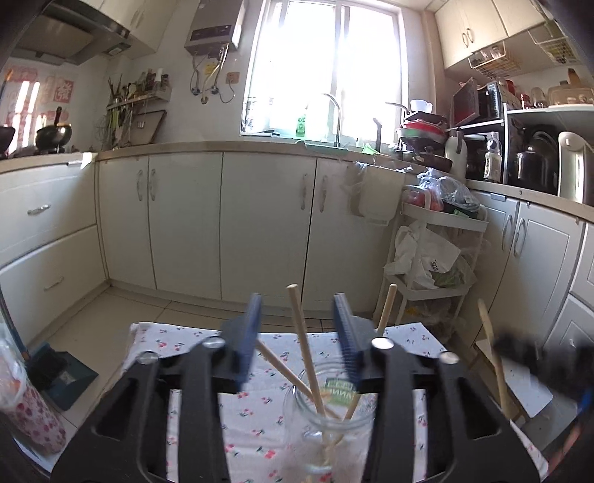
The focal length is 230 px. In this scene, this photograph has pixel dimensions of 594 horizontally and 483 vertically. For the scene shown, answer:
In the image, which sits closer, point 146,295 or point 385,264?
point 385,264

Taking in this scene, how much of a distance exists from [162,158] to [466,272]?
133.8 centimetres

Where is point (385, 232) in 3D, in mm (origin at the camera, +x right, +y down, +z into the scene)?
(371, -39, 899)

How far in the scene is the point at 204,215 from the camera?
909mm

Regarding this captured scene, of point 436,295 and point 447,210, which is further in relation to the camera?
point 436,295

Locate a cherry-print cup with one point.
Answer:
(26,416)

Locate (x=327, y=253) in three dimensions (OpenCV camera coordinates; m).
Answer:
(0.134, 0.049, 0.952)

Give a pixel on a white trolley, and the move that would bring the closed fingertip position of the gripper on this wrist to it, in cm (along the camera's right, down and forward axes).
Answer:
[443, 219], offset (49.0, -10.9, 51.2)

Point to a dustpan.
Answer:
(59, 375)

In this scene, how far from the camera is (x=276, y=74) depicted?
1269mm

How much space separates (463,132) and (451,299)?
0.891m

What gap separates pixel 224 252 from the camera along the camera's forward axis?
0.958m

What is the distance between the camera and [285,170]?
85.9cm

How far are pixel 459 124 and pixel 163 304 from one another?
6.707ft

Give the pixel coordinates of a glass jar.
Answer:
[329, 420]

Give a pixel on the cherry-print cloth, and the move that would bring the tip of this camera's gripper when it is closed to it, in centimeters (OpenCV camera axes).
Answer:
(256, 416), offset (-4.4, 16.5, 7.3)

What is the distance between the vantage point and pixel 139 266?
0.978 meters

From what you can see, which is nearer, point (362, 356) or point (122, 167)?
point (362, 356)

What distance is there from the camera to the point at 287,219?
91.5cm

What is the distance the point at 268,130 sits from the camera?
4.463 ft

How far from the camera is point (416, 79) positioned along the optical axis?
3.847 ft

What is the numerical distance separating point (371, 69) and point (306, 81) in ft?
1.690
